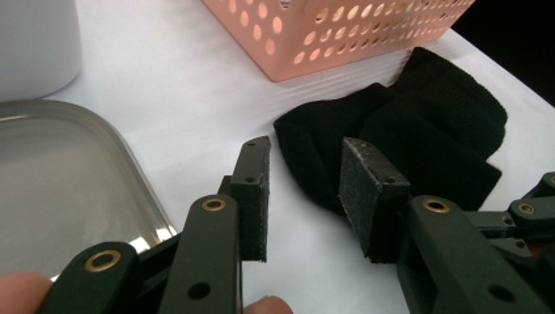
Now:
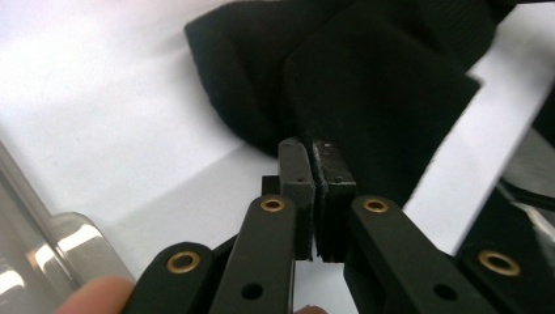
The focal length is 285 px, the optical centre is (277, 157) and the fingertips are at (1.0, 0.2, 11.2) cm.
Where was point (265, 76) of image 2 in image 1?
[332, 157]
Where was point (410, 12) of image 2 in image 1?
[436, 112]
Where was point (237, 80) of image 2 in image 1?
[313, 160]
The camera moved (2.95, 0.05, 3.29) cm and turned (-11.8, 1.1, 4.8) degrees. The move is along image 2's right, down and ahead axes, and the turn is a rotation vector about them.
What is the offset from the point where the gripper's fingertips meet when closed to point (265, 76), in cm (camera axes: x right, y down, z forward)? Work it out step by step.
Same point in image 1: (332, 157)
Lens distortion: small
Without the rotation = (332, 157) rotated by (11.8, -1.1, -4.8) degrees = (325, 93)
Disparity in x = 325 - 265 = 60 px
Pixels from centre = 325 - 277 = 48 px
Depth = (focal length · move right - pixels from centre · move ahead) / disparity = (285 · 2.95 - 48 · 3.29) / 60 = (840.75 - 157.92) / 60 = 682.83 / 60 = 11.4 cm
Right of the camera = (x - centre x) · depth / focal length = (265 - 277) · 11.4 / 285 = -0.5 cm
Down from the camera = (y - centre y) · depth / focal length = (76 - 157) · 11.4 / 285 = -3.2 cm
Offset = (right, down, depth) - fingertips = (-0.5, -3.2, 11.4) - (1.0, 0.2, 11.2) = (-1.5, -3.4, 0.2) cm
Between the fingers? no
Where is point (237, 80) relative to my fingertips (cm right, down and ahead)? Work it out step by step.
Same point in image 1: (313, 160)
Lens distortion: small
Without the rotation = (313, 160) rotated by (11.8, -1.1, -4.8) degrees = (306, 98)
Disparity in x = 306 - 237 = 69 px
Pixels from centre = 306 - 277 = 29 px
Depth = (focal length · move right - pixels from centre · move ahead) / disparity = (285 · 2.95 - 29 · 3.29) / 69 = (840.75 - 95.41) / 69 = 745.34 / 69 = 10.8 cm
Right of the camera = (x - centre x) · depth / focal length = (237 - 277) · 10.8 / 285 = -1.5 cm
Down from the camera = (y - centre y) · depth / focal length = (80 - 157) · 10.8 / 285 = -2.9 cm
Offset = (right, down, depth) - fingertips = (-1.5, -2.9, 10.8) - (1.0, 0.2, 11.2) = (-2.5, -3.1, -0.4) cm
Between the fingers? no
